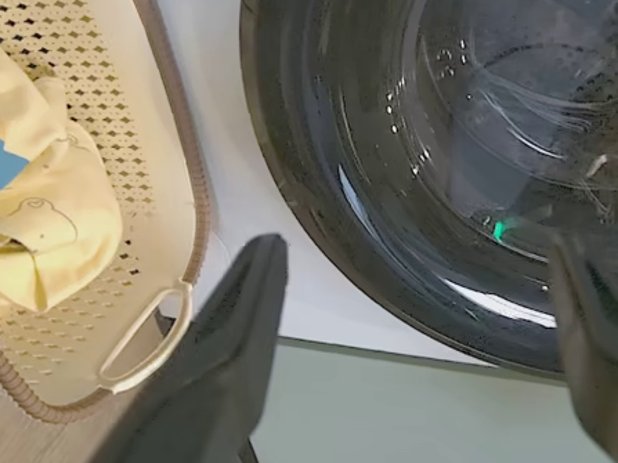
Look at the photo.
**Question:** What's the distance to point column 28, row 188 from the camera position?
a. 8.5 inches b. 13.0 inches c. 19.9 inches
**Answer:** c. 19.9 inches

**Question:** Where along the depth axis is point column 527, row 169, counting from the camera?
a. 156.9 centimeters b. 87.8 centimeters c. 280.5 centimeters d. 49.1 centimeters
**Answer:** d. 49.1 centimeters

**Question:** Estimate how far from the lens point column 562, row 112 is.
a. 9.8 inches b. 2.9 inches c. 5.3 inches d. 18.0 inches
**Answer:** d. 18.0 inches

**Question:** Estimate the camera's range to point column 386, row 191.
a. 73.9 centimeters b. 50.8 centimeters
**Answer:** b. 50.8 centimeters

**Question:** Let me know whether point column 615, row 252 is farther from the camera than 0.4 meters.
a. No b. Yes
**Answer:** b. Yes

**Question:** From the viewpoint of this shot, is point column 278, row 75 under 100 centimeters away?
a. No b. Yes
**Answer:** b. Yes

